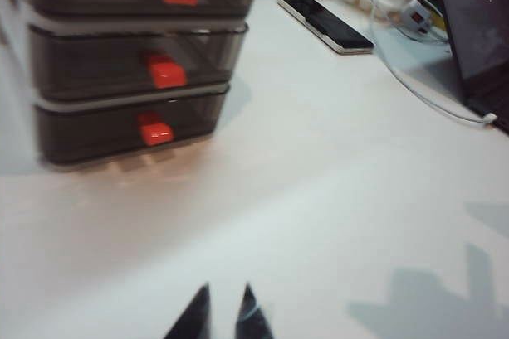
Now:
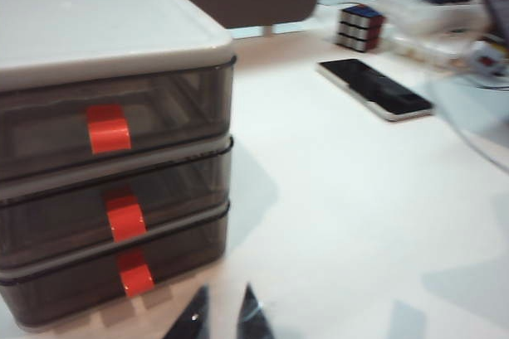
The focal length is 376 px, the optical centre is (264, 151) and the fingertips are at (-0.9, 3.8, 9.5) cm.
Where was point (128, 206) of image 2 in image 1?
[169, 63]
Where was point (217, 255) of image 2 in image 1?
[210, 131]
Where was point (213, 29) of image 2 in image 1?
out of view
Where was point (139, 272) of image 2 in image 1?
[159, 127]
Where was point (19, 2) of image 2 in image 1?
out of view
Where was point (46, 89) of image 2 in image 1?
out of view
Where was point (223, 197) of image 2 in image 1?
[229, 76]
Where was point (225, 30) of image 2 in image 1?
out of view
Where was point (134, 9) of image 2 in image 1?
out of view
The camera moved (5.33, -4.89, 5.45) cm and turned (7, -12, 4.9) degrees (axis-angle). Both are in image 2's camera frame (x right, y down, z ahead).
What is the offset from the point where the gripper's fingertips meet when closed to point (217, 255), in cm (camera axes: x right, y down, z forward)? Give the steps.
Match in image 1: (210, 131)
Lens distortion: small
With the camera's turn undone = (210, 131) rotated by (-7, 12, -4.9) degrees = (290, 178)
Disparity in y = 178 − 255 = -77 px
Pixels from centre = 178 − 151 = 27 px
Depth = (focal length × move down − pixels from centre × move ahead) ÷ disparity = (376 × (-4.89) − 27 × 5.45) ÷ (-77) = (-1838.64 − 147.15) ÷ (-77) = -1985.79 ÷ (-77) = 25.8 cm
Right of the camera = (x − centre x) × depth ÷ focal length = (217 − 264) × 25.8 ÷ 376 = -3.2 cm
Down from the camera = (y − centre y) × depth ÷ focal length = (255 − 151) × 25.8 ÷ 376 = 7.1 cm
From the fingertips = (right, down, depth) − fingertips = (-3.2, 7.1, 25.8) − (-0.9, 3.8, 9.5) = (-2.3, 3.3, 16.3) cm
Would closing now pinch that exact spot? no
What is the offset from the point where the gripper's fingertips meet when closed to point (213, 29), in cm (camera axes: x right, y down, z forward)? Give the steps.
Match in image 1: out of view, so can't triangulate
Estimated depth ≈ 19.1 cm
Right of the camera = (x − centre x) × depth ÷ focal length = (213 − 264) × 19.1 ÷ 376 = -2.6 cm
Down from the camera = (y − centre y) × depth ÷ focal length = (29 − 151) × 19.1 ÷ 376 = -6.2 cm
From the fingertips = (right, down, depth) − fingertips = (-2.6, -6.2, 19.1) − (-0.9, 3.8, 9.5) = (-1.7, -10.0, 9.6) cm
Would closing now pinch that exact spot? no
